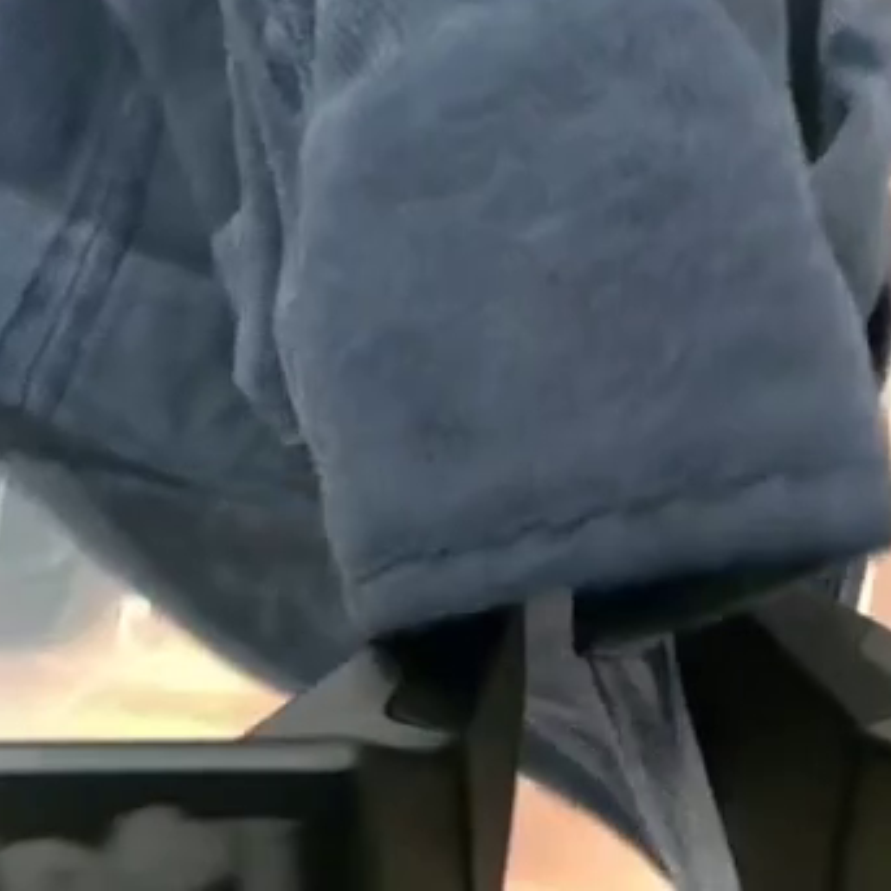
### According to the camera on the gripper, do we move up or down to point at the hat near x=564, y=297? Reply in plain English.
Up, in its own frame.

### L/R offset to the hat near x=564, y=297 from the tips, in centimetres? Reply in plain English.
Best guess: 0.8 cm left.

